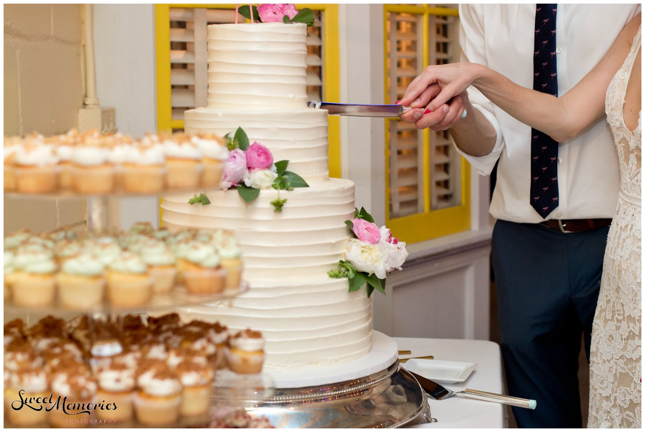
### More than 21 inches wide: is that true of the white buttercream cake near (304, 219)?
no

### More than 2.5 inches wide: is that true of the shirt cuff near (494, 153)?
yes

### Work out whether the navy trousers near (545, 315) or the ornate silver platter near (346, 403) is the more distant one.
the navy trousers

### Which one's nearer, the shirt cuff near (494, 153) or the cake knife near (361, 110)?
the cake knife

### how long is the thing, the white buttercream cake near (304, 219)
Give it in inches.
22.5 inches

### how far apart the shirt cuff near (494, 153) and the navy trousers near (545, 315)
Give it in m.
0.375 metres

